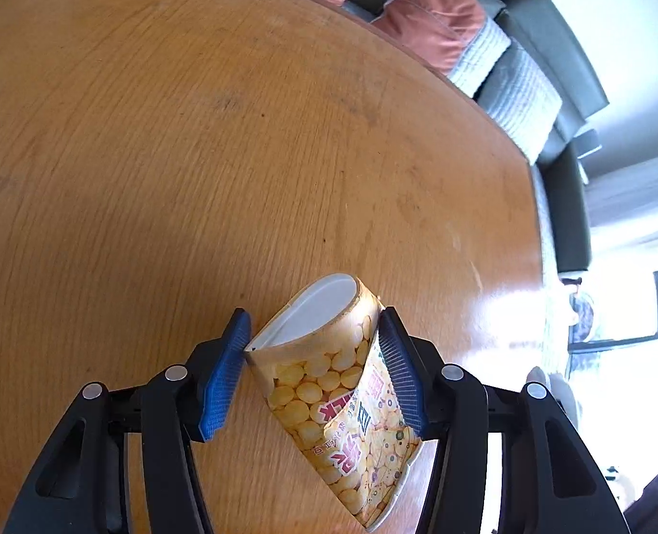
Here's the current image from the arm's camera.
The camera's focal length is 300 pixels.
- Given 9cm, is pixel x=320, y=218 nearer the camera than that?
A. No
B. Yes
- A
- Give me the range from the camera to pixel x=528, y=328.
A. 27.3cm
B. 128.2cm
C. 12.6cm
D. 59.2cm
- A
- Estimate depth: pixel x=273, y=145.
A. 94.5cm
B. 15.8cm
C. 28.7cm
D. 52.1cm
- B
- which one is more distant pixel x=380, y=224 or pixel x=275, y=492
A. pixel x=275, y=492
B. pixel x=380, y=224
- B
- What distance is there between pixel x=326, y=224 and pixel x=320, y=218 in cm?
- 0.5cm
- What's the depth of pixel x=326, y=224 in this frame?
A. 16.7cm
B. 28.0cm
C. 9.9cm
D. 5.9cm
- A
